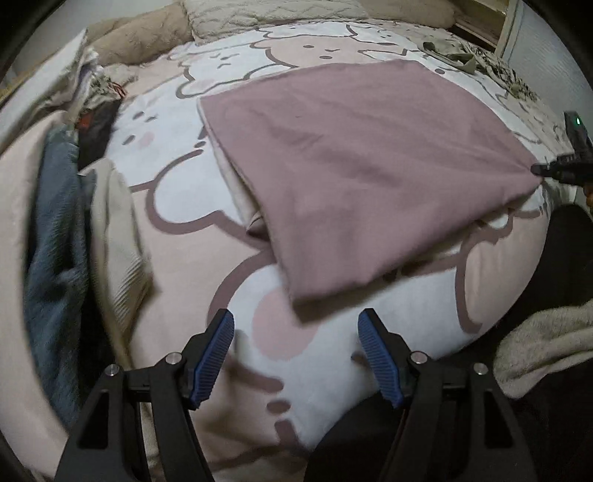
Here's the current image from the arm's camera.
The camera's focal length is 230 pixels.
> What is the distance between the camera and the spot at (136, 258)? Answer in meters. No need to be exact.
Approximately 0.13m.
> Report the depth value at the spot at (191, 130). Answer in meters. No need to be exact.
Looks like 0.23m.
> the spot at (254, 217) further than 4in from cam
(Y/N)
Y
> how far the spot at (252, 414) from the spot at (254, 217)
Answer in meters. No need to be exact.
Estimated: 0.14m.
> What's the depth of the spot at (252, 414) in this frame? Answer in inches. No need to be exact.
Approximately 5in.
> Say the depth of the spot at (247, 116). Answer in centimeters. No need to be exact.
The camera is 23cm from the spot at (247, 116).
